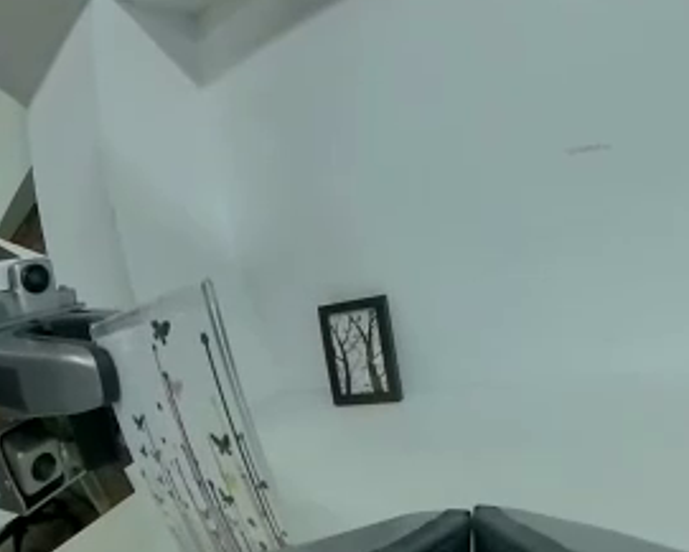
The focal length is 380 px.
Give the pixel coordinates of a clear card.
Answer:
(194, 413)

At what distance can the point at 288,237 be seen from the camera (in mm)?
618

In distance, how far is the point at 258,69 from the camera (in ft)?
1.98

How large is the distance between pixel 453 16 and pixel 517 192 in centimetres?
23.3

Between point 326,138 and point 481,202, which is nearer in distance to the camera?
point 481,202

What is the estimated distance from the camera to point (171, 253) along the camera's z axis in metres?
0.61

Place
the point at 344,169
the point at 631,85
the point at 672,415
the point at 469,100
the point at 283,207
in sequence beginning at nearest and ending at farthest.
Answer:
the point at 672,415 → the point at 631,85 → the point at 469,100 → the point at 344,169 → the point at 283,207

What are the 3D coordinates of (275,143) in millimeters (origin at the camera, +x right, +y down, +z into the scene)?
(-109, -200, 605)

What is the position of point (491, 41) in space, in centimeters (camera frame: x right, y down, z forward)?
(15.3, -28.0, 39.7)

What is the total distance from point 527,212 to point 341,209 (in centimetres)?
25.7

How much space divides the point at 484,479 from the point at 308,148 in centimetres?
48.7

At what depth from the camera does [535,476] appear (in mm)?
276

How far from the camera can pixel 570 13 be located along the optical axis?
0.34 m

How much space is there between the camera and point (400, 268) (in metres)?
0.52

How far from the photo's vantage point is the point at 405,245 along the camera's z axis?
1.658 feet

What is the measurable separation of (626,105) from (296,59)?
1.496 feet

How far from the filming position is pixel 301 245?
1.989ft

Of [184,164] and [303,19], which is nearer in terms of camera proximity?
[303,19]
